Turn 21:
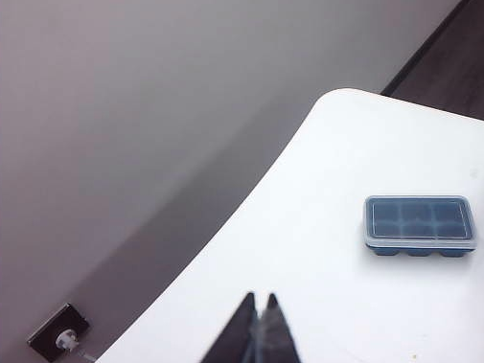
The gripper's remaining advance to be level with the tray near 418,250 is 27.5 centimetres.
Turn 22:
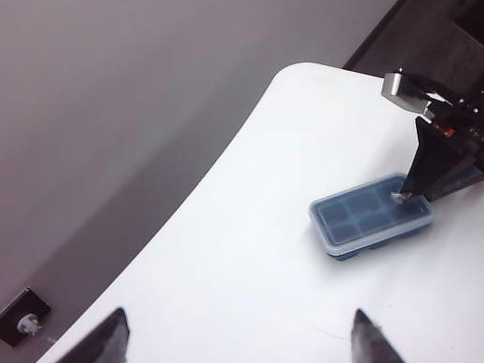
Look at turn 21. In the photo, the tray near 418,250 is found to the right of the gripper.
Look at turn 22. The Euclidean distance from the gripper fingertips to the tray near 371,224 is 34.9 centimetres.
